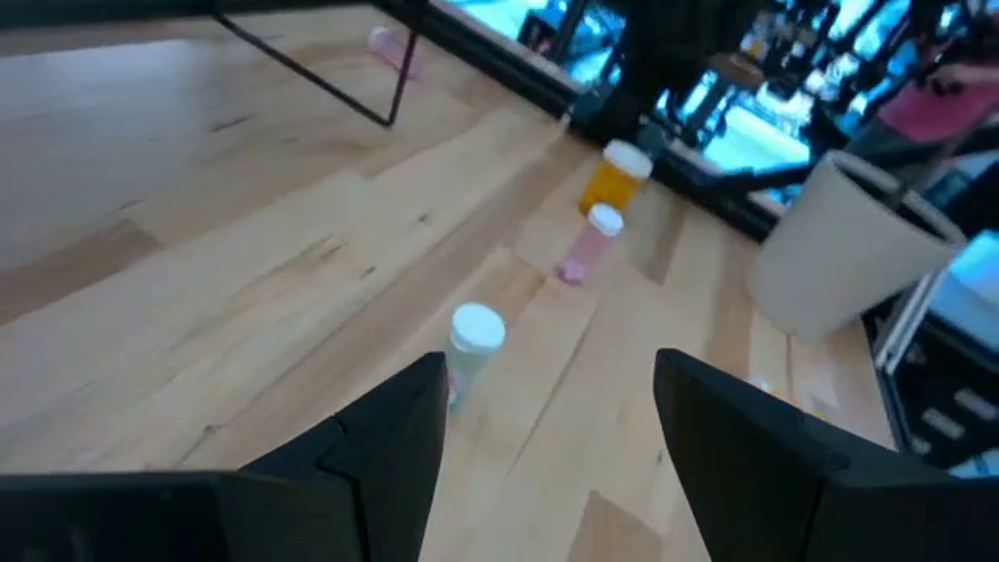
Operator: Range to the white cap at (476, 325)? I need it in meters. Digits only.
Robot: 0.241
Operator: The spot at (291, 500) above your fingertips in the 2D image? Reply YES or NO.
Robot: NO.
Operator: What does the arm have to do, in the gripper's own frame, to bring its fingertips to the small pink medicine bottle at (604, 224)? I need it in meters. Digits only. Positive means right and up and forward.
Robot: 0.061, -0.026, 0.259
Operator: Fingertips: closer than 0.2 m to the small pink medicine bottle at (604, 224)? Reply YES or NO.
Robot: NO.
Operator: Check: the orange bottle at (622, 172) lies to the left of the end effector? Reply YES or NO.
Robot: NO.
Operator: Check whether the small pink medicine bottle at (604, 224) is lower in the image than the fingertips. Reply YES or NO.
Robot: NO.
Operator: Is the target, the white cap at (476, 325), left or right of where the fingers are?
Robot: left
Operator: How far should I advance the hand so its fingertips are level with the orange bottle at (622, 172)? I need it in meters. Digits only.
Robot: 0.361
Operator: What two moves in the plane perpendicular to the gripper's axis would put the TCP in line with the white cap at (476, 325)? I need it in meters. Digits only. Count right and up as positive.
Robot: -0.024, -0.044
